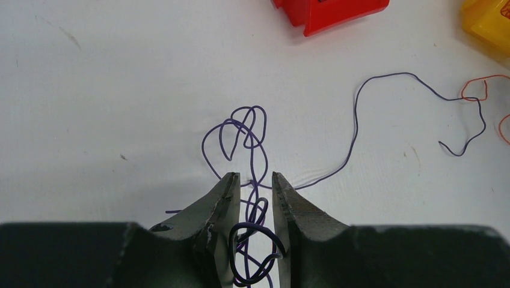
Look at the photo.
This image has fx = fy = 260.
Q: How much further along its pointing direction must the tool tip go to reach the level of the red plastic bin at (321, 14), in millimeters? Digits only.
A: 189
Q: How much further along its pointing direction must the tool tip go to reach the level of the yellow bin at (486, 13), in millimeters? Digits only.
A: 264
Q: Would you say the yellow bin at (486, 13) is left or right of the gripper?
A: right
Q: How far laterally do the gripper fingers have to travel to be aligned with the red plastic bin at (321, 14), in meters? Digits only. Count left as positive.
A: -0.064
